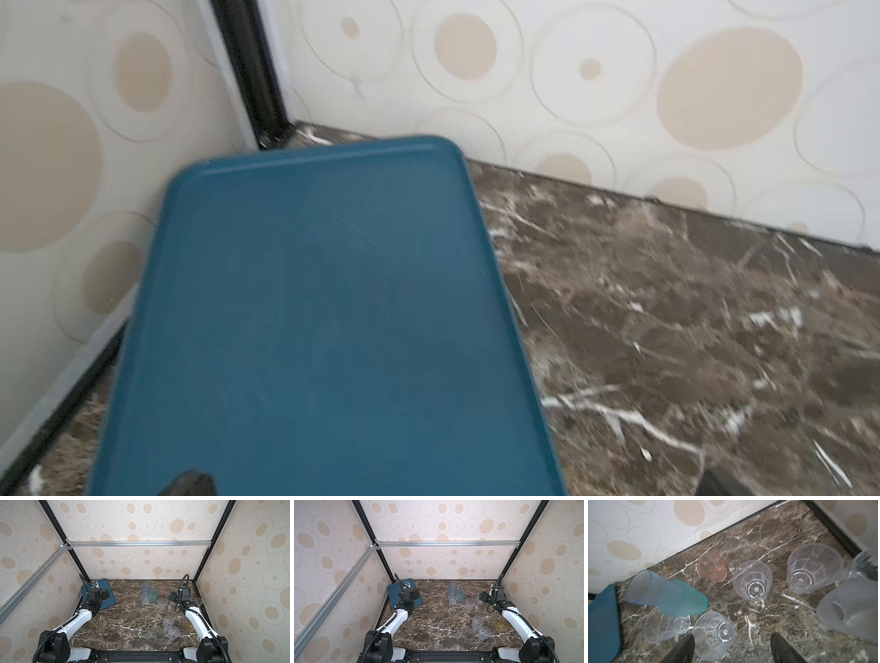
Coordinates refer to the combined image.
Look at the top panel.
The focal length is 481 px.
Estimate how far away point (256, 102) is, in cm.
50.5
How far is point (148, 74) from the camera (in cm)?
39.5
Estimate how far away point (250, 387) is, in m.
0.327
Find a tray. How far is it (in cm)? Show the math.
Position in the image: (335, 355)
Edge pixels: (110, 396), (537, 396)
Size in the image = 537 - 110 = 427 px
Physical size ~ 27.9 cm
Depth = focal length * physical size / size in the image = 481 * 27.9 / 427 = 31.4 cm
